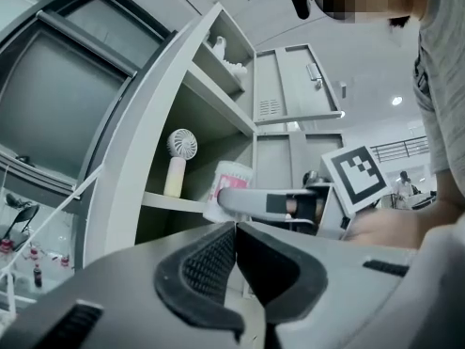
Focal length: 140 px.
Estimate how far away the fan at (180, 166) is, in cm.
26.4
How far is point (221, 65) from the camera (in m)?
0.433
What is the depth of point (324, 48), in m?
1.376
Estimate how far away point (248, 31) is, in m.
1.327
